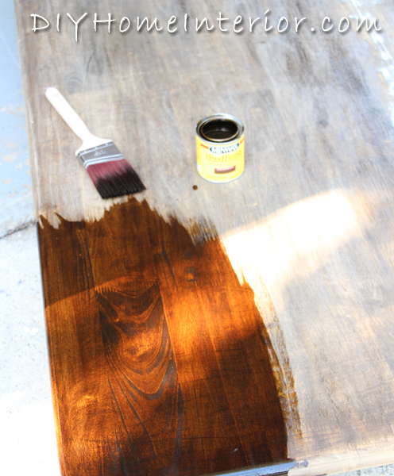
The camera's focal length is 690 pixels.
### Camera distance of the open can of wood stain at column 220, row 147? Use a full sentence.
Along the camera's viewing axis, the open can of wood stain at column 220, row 147 is 98.1 cm out.

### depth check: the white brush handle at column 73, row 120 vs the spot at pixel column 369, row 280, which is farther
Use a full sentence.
Of the white brush handle at column 73, row 120 and the spot at pixel column 369, row 280, the more remote from the camera is the white brush handle at column 73, row 120.

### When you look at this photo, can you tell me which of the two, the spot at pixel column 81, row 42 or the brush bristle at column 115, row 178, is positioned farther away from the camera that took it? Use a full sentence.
Between the spot at pixel column 81, row 42 and the brush bristle at column 115, row 178, the greater distance from the camera belongs to the spot at pixel column 81, row 42.

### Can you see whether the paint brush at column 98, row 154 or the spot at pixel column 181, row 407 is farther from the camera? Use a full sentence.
Out of the paint brush at column 98, row 154 and the spot at pixel column 181, row 407, the one further from the camera is the paint brush at column 98, row 154.

